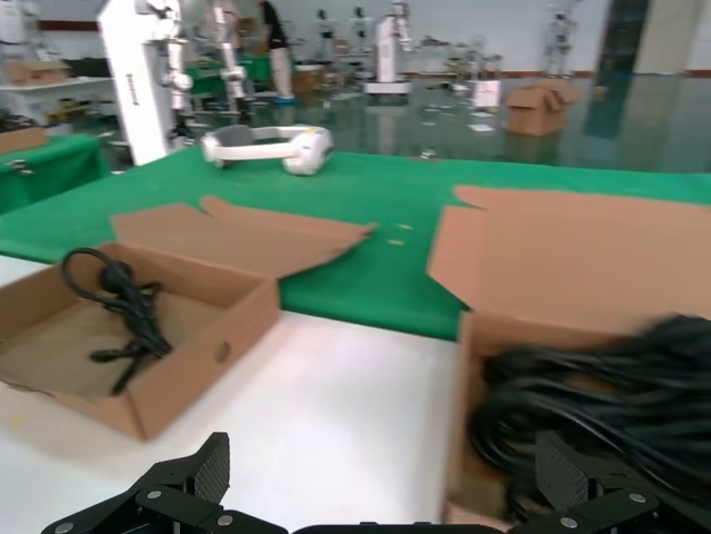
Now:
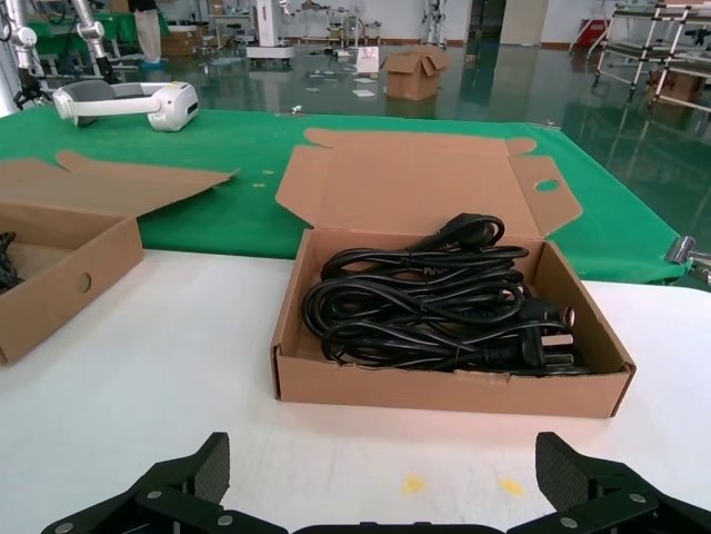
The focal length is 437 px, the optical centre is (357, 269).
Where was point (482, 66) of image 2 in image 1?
[614, 98]
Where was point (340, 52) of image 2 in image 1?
[457, 86]
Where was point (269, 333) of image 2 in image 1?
[419, 440]
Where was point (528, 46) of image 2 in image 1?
[668, 75]
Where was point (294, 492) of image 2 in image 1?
out of view
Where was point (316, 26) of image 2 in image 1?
[434, 61]
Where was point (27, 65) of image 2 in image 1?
[179, 106]
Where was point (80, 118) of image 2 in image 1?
[224, 162]
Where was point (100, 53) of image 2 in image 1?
[239, 94]
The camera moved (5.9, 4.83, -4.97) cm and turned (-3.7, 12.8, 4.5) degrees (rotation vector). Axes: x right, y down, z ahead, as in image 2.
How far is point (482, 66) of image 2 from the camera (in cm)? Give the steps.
Same point in image 1: (614, 98)
Lens distortion: small
With the camera's turn undone = (614, 98) rotated by (3.7, -12.8, -4.5) degrees = (487, 68)
Parallax in x = 487 - 482 = 5 px, too small to triangulate
Depth by eye ≈ 525.2 cm
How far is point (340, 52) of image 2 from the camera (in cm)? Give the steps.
Same point in image 1: (457, 86)
Lens distortion: small
With the camera's turn undone = (457, 86) rotated by (3.7, -12.8, -4.5) degrees = (343, 53)
Parallax in x = 343 - 340 = 3 px, too small to triangulate
Depth by eye ≈ 564.4 cm
